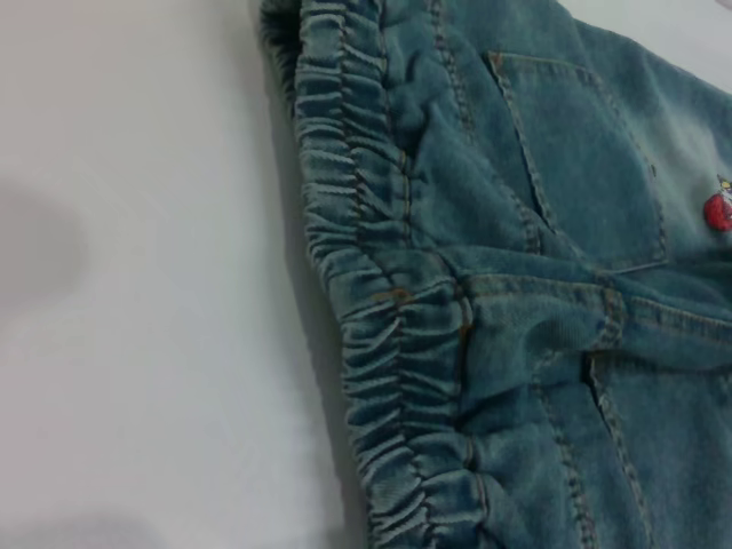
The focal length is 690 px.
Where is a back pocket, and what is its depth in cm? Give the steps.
Pixel: (593, 177)
Opposite edges: (551, 60), (623, 269)
Span in pixels = sqrt((623 - 551)^2 + (269 - 60)^2) = 221 px
Actual span ≈ 12.7 cm
Distance from the camera = focal length * actual span / span in pixels = 690 * 12.7 / 221 = 39.7 cm
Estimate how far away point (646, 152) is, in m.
0.459
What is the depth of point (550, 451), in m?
0.287
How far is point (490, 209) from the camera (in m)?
0.319
